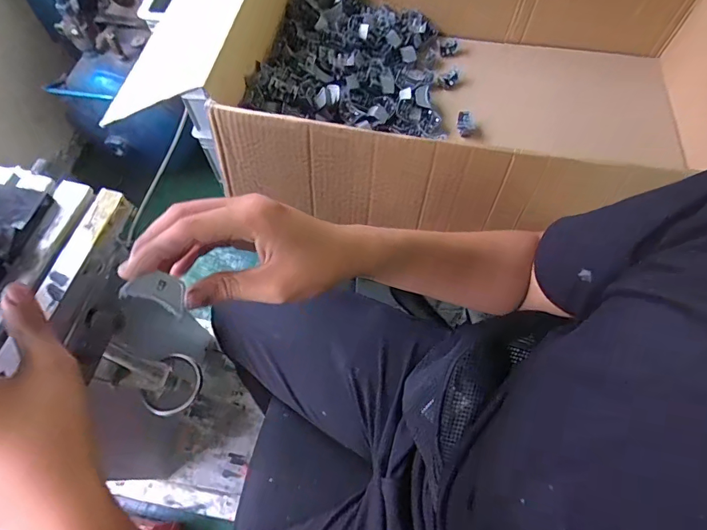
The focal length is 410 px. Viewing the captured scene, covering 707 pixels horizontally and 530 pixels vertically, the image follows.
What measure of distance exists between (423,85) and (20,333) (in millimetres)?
620

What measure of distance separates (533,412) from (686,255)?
0.149 meters

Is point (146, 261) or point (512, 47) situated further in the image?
point (512, 47)

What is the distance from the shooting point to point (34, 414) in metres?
0.223

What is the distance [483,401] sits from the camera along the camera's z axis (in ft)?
1.292

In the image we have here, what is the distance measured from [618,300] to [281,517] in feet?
1.661

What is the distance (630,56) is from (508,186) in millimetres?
531

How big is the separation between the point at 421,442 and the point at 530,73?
2.382 feet

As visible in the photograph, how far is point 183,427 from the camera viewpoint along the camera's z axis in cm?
93.4

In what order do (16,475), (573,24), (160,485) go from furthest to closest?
(160,485), (573,24), (16,475)

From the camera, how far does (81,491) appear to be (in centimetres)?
21.6

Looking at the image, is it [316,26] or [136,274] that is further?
[316,26]

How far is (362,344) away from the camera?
54.7 cm

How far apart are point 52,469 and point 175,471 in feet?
2.669

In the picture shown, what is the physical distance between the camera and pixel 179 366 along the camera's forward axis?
0.663 meters

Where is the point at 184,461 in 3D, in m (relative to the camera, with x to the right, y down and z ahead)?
(-0.374, 0.435, 0.917)

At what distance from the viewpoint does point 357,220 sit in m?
0.547

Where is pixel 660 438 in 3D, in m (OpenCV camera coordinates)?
(0.149, 0.084, 0.201)

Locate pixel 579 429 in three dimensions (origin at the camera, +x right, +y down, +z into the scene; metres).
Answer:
(0.138, 0.101, 0.254)

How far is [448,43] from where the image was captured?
2.432 ft

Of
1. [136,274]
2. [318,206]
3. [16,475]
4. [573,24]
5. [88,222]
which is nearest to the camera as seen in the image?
[16,475]

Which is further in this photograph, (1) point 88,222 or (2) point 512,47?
(2) point 512,47

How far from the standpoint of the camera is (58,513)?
0.673 feet
